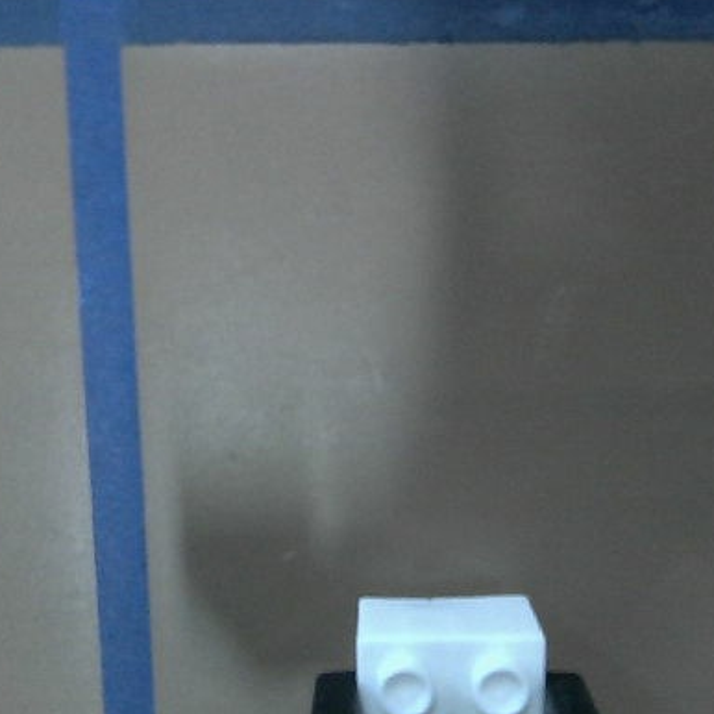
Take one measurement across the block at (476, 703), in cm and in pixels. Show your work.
Real size: about 3.2 cm
Edges: (359, 703), (542, 703)
Apparent size = 542 - 359 = 183 px
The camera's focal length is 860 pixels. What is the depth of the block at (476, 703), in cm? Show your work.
Depth = focal length * real size / apparent size = 860 * 3.2 / 183 = 15.0 cm
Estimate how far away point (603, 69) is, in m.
0.159
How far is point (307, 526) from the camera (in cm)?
17.1
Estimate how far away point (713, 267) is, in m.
0.164
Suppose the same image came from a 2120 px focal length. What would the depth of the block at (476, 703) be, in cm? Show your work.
Depth = focal length * real size / apparent size = 2120 * 3.2 / 183 = 37.1 cm
